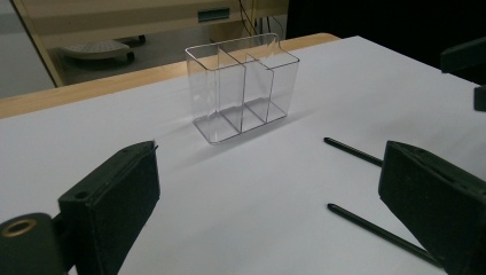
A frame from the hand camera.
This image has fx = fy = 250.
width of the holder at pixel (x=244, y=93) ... 13.2 centimeters
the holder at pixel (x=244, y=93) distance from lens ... 28.5 centimeters
